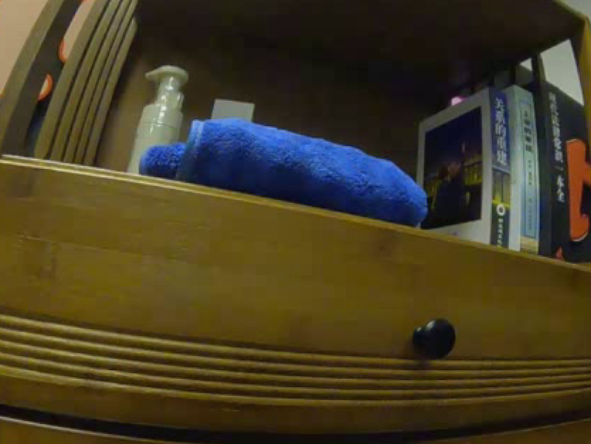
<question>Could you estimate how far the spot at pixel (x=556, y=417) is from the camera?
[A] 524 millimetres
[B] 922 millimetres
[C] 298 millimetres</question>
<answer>C</answer>
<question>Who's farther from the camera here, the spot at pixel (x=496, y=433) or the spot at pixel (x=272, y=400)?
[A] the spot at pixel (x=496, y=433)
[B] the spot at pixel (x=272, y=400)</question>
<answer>A</answer>
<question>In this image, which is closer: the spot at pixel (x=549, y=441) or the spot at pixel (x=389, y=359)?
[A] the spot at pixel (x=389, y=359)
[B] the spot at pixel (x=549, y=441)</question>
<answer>A</answer>
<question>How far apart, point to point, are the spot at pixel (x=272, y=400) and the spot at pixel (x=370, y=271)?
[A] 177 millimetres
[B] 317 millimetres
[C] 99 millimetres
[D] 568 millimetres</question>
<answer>C</answer>
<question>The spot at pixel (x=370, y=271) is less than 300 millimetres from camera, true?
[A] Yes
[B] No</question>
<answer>A</answer>
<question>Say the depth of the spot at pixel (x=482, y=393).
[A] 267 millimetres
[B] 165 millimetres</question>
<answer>A</answer>
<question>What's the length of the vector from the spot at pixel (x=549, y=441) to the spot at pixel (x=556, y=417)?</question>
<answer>25 millimetres.</answer>
